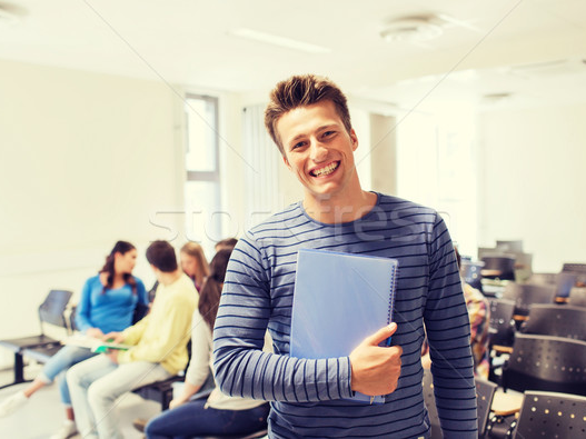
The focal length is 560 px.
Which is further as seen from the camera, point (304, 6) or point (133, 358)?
point (304, 6)

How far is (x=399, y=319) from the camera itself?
3.40 ft

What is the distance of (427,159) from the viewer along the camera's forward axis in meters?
10.9

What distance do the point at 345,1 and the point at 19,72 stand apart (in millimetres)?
3544

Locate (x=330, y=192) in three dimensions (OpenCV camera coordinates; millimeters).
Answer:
(70, -50, 1049)

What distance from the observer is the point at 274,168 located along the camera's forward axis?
768 cm

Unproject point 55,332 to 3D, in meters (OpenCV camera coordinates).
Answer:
(-2.62, 1.25, 6.26)

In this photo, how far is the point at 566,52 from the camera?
5.33m

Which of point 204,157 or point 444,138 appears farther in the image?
point 444,138

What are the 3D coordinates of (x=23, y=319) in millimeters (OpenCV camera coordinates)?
(-2751, 1023, 5813)

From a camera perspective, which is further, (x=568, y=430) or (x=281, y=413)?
(x=568, y=430)

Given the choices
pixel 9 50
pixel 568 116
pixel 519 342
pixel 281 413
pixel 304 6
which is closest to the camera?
pixel 281 413

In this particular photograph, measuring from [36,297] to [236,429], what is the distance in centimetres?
414

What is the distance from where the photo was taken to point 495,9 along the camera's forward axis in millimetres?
4504

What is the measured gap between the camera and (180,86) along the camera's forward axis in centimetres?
716

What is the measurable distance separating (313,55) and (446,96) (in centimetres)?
343

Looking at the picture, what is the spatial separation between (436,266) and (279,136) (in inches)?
15.7

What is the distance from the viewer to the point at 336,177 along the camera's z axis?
1.04 meters

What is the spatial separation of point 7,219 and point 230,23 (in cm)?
303

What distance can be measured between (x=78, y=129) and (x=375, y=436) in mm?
5951

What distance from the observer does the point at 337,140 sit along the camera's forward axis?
1.05 meters

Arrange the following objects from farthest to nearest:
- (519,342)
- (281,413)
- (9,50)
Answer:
(9,50) > (519,342) > (281,413)

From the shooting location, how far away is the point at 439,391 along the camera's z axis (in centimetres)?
113
